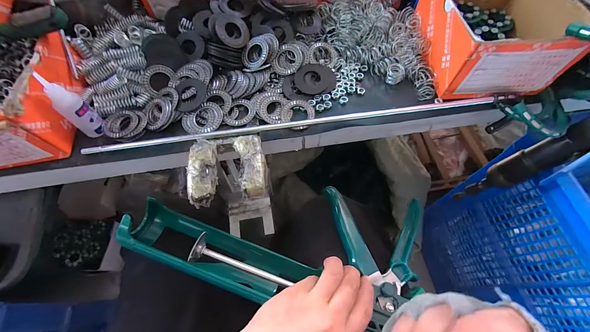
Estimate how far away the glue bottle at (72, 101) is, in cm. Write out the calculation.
Edges: (32, 73), (104, 134)
Actual span ≈ 10.0 cm
Span in pixels = √((104 − 32)² + (134 − 73)²) = 94 px
Focal length ≈ 250 px
Distance from the camera = focal length × actual span ÷ span in pixels = 250 × 10.0 ÷ 94 = 26.6 cm
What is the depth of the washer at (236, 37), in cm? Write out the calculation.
Edges: (215, 31), (249, 31)
Actual span ≈ 4.5 cm
Span in pixels = 249 − 215 = 34 px
Distance from the camera = focal length × actual span ÷ span in pixels = 250 × 4.5 ÷ 34 = 33.1 cm
